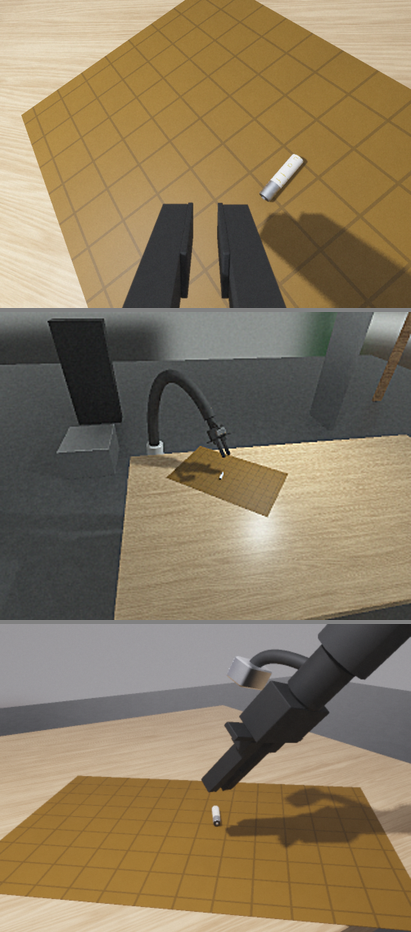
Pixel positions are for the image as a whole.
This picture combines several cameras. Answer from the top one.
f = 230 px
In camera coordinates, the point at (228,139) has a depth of 22cm.
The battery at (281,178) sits 18cm from the camera.
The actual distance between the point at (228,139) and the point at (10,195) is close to 25cm.
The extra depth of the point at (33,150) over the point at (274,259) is 10cm.
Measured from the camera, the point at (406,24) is 23cm away.
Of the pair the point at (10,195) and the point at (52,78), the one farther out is the point at (52,78).
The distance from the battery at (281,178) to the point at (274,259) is 6cm.
